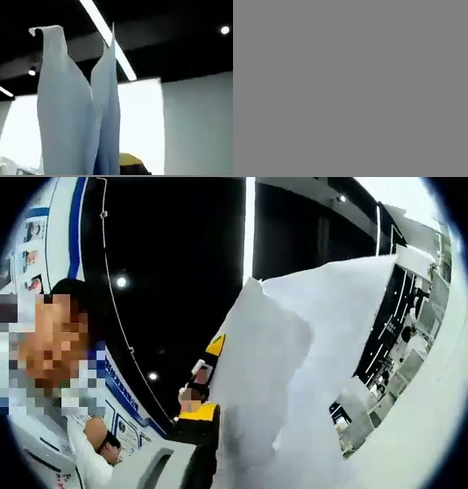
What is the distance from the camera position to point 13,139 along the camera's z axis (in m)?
3.483

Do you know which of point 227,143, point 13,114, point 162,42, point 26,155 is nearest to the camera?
point 227,143

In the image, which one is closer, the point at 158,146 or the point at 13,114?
the point at 158,146

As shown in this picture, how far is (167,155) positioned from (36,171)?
2.318 m

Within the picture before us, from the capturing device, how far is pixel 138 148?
2468mm

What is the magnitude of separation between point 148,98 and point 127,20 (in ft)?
4.437

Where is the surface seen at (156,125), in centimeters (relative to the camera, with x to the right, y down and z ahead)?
(64.6, 60.4, 255.2)

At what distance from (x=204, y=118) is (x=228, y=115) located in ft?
1.371

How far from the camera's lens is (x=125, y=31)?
2.351m

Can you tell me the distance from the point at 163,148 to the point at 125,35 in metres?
1.803

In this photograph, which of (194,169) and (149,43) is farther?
(149,43)

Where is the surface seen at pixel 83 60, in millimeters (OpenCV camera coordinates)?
(-613, -497, 3023)

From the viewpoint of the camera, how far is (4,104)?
443.1cm

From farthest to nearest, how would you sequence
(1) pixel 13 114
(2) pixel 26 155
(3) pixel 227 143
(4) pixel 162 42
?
(1) pixel 13 114
(2) pixel 26 155
(4) pixel 162 42
(3) pixel 227 143

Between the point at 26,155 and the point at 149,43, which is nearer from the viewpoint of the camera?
the point at 149,43

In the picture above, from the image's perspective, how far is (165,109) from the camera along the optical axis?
2.612 metres

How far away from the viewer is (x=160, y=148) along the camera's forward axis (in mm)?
2341

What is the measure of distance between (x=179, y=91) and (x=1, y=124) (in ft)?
15.620

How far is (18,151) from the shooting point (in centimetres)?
323.3

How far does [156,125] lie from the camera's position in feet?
8.361

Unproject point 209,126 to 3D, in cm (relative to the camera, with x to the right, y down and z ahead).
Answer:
(142.2, 61.4, 217.1)

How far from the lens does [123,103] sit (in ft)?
9.791

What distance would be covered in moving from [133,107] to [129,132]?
451 millimetres
